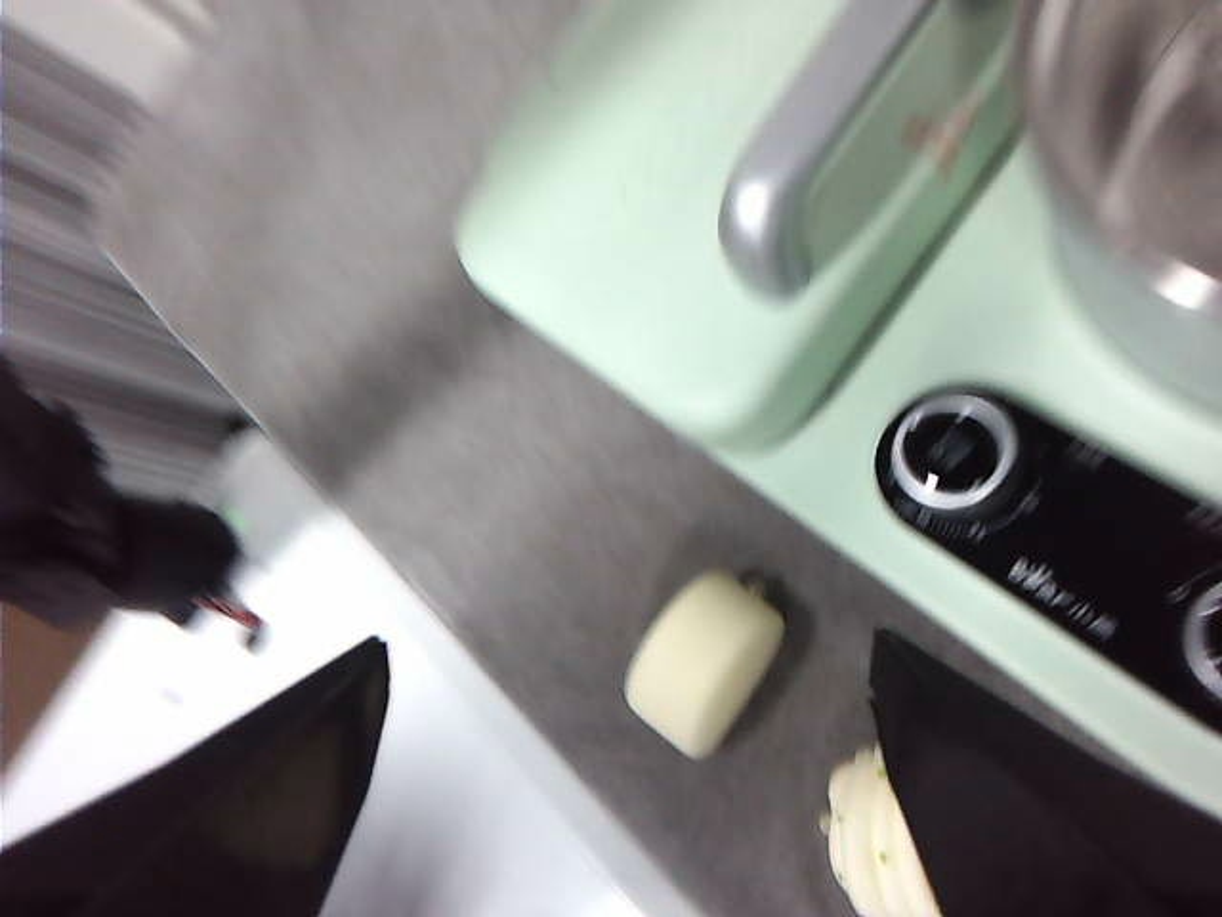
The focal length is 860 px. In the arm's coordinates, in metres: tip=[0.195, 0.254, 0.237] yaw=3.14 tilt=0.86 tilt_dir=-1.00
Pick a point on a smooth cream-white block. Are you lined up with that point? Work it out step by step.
Smooth cream-white block: pixel (711, 644)
Where the gripper would land if lowered vertically: (954, 710)
Gap right in the image ≈ -0.070 m
Gap up in the image ≈ 0.021 m
Image right, in the arm's axes = (cos(yaw), sin(yaw)) = (cos(3.14), sin(3.14)) = (-1.000, 0.002)
Image up, in the arm's axes = (-sin(yaw), cos(yaw)) = (-0.002, -1.000)
Move = gap right * image right + gap up * image up = -0.070 * (-1.000, 0.002) + 0.021 * (-0.002, -1.000) = (0.070, -0.021) m
Target = tip + move = (0.195, 0.254) + (0.070, -0.021) = (0.265, 0.233) m
Length of the move = sqrt(0.070^2 + (-0.021)^2) = 0.073 m
Lined up (within 0.02 m)? 0.073 >= 0.02, so no
